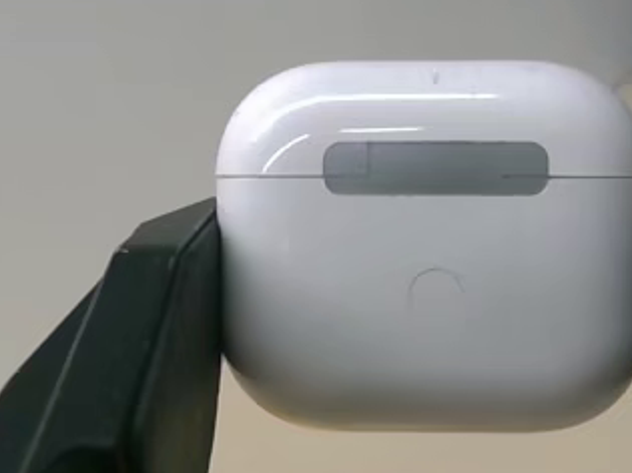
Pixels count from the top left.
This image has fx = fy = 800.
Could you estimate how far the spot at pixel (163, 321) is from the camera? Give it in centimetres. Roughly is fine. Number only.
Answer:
7
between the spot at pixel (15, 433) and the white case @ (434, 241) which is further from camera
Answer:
white case @ (434, 241)
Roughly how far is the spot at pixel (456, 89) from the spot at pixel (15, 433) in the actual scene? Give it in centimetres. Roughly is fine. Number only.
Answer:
6
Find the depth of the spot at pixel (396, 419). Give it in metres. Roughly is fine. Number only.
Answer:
0.09
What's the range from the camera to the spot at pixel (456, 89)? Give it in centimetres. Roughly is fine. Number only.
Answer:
9
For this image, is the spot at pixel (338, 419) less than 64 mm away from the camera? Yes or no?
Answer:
no
